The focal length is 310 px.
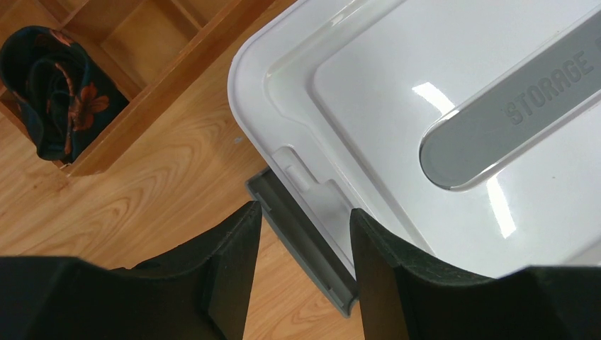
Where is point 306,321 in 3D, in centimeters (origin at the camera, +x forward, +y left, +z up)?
(32.2, -0.1, -15.7)

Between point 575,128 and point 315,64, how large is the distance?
0.130m

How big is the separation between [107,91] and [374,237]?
0.248m

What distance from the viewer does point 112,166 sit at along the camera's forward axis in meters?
0.309

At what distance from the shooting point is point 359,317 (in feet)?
1.052

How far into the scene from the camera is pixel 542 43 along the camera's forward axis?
0.143 m

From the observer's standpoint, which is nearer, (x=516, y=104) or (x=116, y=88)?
(x=516, y=104)

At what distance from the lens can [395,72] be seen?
5.74 inches

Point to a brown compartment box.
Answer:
(149, 78)

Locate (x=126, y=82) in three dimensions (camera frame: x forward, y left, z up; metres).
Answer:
(0.273, 0.162, 0.082)

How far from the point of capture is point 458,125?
5.81 inches

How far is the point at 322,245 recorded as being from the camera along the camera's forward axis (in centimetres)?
17.6

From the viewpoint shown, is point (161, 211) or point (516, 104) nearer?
point (516, 104)

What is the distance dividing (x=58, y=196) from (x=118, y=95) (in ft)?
0.480

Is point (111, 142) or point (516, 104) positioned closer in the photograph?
point (516, 104)

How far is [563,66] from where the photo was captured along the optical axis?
14.3cm

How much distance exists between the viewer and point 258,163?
0.307 m

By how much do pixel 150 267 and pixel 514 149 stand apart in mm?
162
